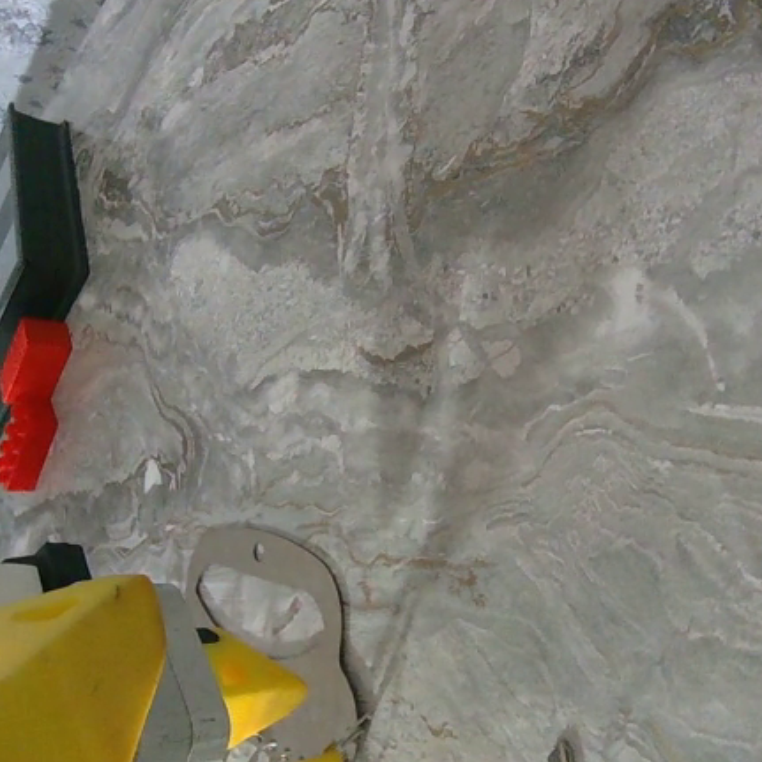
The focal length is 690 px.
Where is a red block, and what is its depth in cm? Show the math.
Location: (36, 358)
Opposite edges: (19, 399), (52, 320)
Size in the image = sqrt((52 - 19)^2 + (399 - 320)^2) = 86 px
Real size: about 6.2 cm
Distance from the camera = focal length * real size / size in the image = 690 * 6.2 / 86 = 49.7 cm
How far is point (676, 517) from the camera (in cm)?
17.3
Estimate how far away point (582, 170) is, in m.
0.21
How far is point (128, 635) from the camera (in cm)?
8.6
